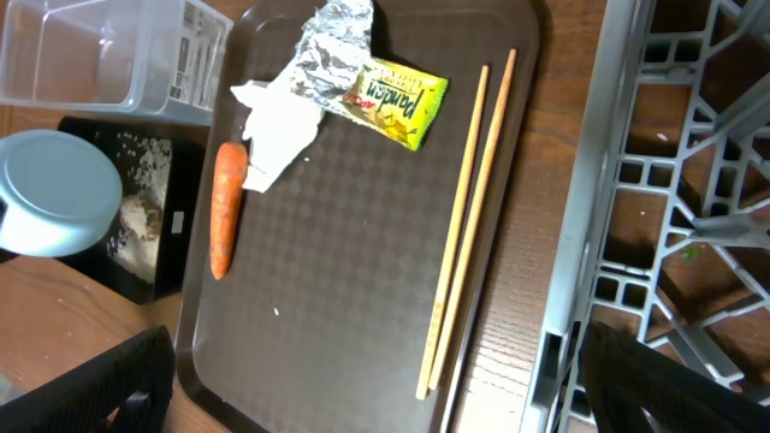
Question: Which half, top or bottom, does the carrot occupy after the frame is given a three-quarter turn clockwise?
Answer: bottom

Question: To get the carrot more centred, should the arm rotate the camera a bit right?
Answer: no

